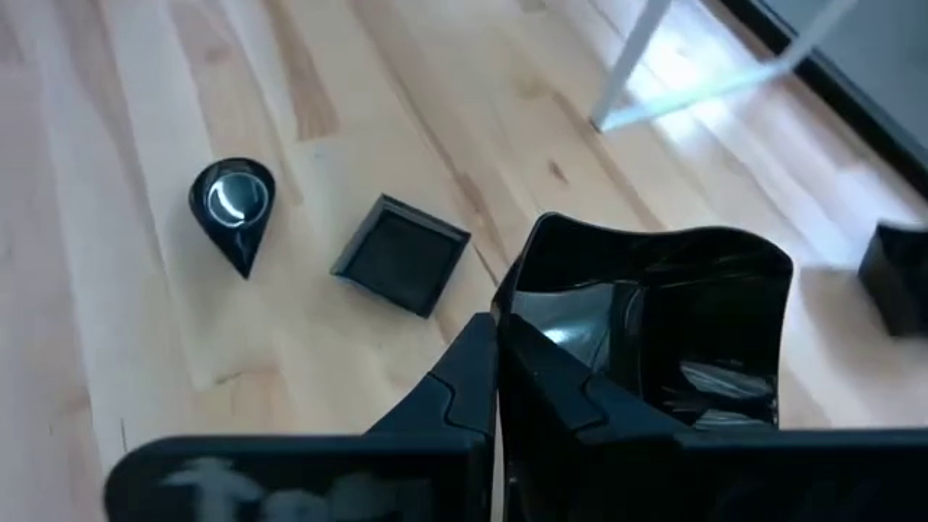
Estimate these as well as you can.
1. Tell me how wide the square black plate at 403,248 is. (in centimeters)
6.3 centimetres.
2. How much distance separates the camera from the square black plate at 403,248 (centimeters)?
28.5 centimetres.
